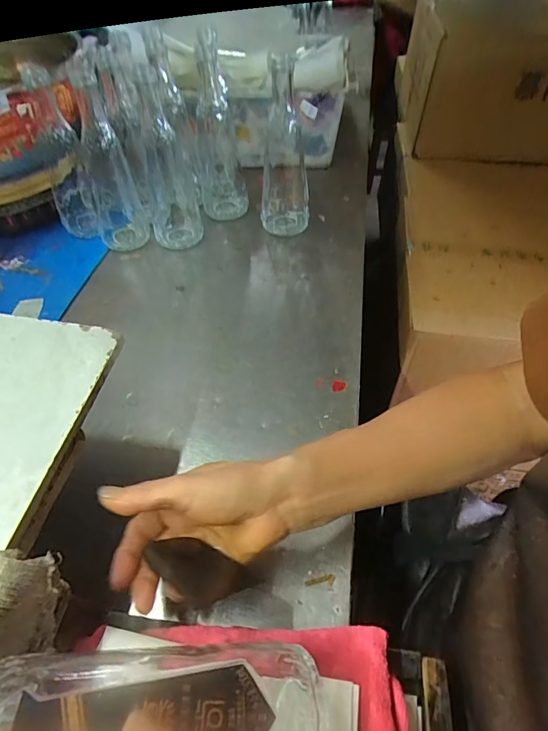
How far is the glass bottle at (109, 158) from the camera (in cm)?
53.6
